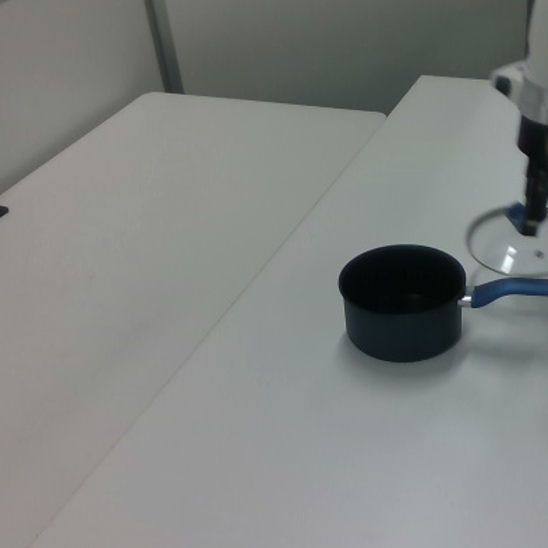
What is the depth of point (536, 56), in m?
1.01
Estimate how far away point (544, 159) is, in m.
1.09
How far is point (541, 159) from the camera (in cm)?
109.2
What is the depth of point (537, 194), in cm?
109.4
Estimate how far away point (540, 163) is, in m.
1.10
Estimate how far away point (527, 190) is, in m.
1.14
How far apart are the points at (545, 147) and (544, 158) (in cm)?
1.7
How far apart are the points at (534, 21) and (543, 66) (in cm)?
5.2
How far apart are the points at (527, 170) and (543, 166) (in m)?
0.03
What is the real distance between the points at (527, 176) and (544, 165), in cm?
3.7
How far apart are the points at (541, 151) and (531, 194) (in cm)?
5.6
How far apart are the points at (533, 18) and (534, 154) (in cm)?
17.2
